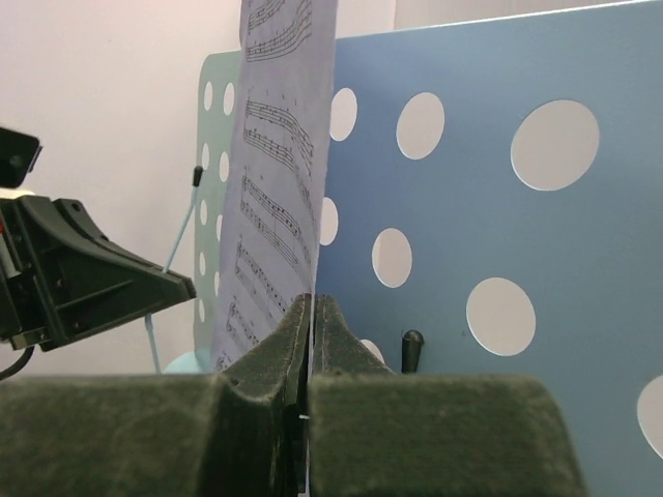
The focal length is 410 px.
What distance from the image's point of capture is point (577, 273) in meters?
0.091

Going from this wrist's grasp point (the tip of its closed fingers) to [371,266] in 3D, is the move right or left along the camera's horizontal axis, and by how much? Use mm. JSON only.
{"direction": "right", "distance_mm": 19}

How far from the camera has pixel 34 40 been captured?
1.914 ft

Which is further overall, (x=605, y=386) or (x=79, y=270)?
(x=79, y=270)

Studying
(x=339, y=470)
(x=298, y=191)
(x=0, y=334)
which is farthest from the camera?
(x=0, y=334)

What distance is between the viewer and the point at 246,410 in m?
0.041

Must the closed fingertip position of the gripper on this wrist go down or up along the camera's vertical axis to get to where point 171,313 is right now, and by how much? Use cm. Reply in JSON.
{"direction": "down", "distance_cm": 10.1}

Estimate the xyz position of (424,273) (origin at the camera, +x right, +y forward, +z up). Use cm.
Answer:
(2.8, 12.8, -0.7)

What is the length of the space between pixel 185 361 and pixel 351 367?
330mm

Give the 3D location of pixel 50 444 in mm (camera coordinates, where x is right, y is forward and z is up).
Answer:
(-21, 30, -14)

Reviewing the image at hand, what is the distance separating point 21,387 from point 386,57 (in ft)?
0.458

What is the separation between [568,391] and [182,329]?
0.813 m

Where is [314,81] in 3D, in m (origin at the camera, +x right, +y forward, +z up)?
(-0.006, 0.125, 0.052)

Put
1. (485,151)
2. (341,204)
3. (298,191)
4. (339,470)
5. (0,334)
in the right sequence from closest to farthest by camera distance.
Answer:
1. (339,470)
2. (485,151)
3. (298,191)
4. (341,204)
5. (0,334)

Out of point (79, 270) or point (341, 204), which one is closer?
point (341, 204)

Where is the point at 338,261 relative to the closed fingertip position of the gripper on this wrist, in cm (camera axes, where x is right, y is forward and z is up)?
(0.7, 1.8, 1.5)

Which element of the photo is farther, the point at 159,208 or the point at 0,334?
the point at 159,208

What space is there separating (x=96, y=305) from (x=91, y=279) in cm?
1.8

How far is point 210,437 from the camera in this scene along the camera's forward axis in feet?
0.110

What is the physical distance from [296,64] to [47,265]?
22.4 cm

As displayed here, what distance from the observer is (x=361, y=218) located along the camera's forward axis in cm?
15.4

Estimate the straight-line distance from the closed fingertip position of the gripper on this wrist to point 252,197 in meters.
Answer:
0.064

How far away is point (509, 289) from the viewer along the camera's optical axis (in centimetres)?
10.4

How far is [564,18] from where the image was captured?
0.304 ft

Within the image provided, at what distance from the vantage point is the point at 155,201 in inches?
27.83

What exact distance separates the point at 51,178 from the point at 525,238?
0.737 m

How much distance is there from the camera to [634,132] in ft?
0.269
